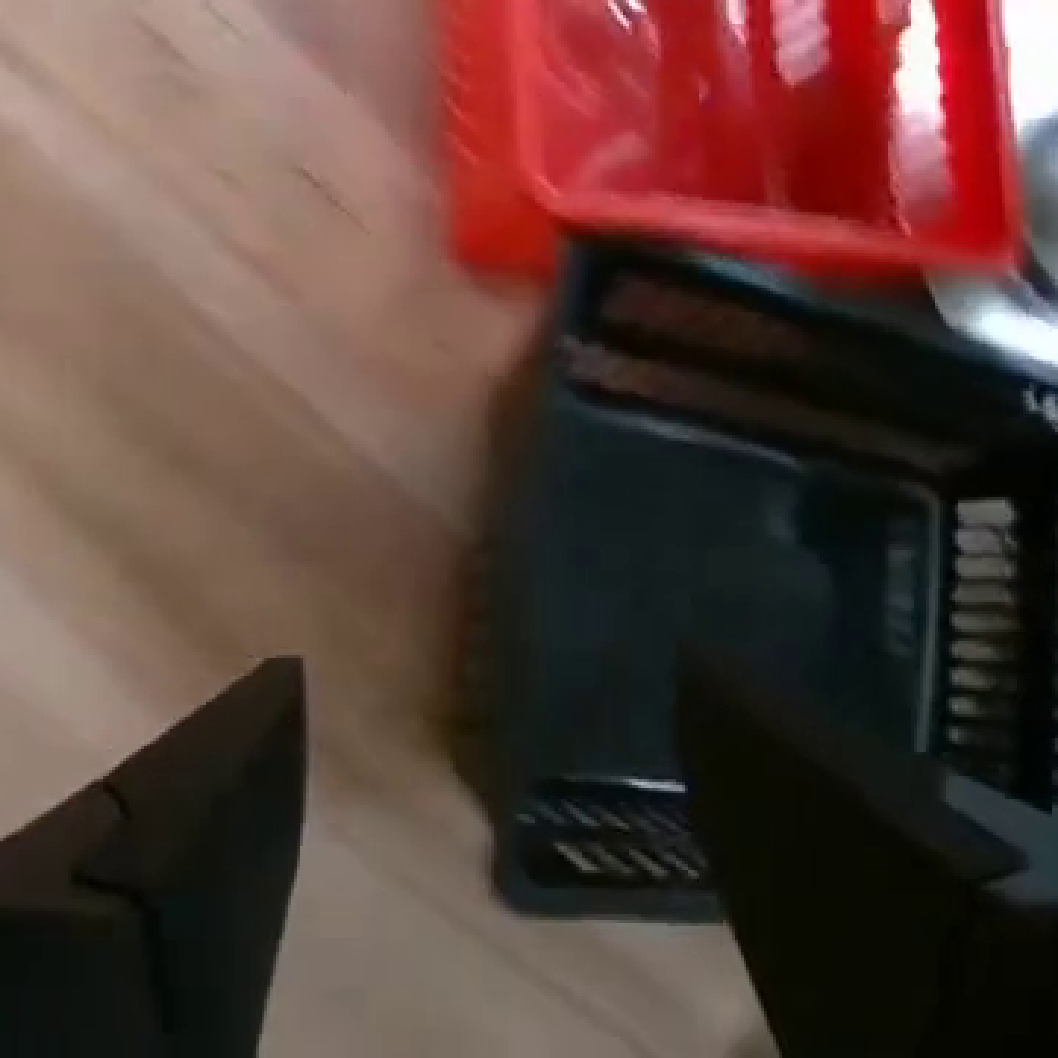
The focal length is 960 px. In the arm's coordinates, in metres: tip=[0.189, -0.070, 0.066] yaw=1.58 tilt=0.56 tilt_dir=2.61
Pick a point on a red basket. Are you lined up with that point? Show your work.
Red basket: pixel (724, 133)
Going straight down, the gripper lands at: (333, 673)
Offset right in the image ≈ 0.096 m
Offset up in the image ≈ 0.130 m
Image right, in the arm's axes = (cos(yaw), sin(yaw)) = (cos(1.58), sin(1.58)) = (-0.009, 1.000)
Image up, in the arm's axes = (-sin(yaw), cos(yaw)) = (-1.000, -0.009)
Move = offset right * image right + offset up * image up = 0.096 * (-0.009, 1.000) + 0.130 * (-1.000, -0.009) = (-0.131, 0.095) m
Target = tip + move = (0.189, -0.070) + (-0.131, 0.095) = (0.058, 0.025) m
Length of the move = sqrt((-0.131)^2 + 0.095^2) = 0.162 m
Lined up (within 0.02 m)? 0.162 >= 0.02, so no
